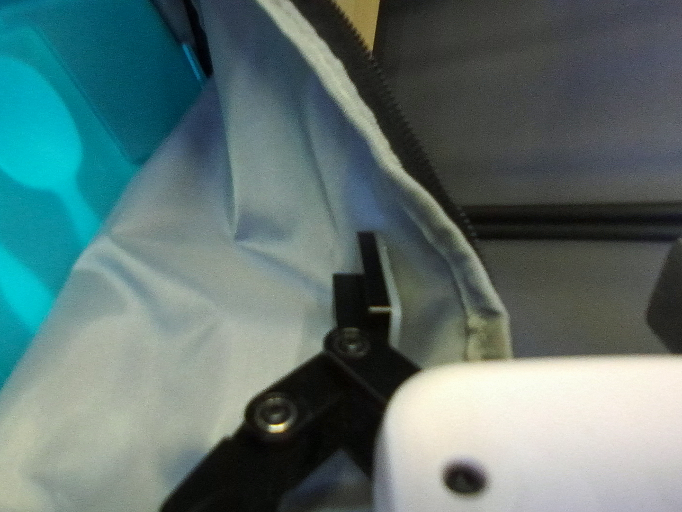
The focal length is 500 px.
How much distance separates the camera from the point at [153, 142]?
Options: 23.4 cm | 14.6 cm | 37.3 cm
23.4 cm
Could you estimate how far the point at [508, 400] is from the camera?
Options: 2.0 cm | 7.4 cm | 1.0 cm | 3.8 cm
7.4 cm
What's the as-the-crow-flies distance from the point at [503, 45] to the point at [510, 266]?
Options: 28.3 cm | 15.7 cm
28.3 cm
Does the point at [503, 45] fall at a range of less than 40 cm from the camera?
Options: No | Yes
No
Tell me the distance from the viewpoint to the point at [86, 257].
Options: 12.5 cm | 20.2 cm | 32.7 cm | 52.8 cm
20.2 cm
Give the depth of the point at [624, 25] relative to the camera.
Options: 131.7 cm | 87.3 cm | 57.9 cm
57.9 cm
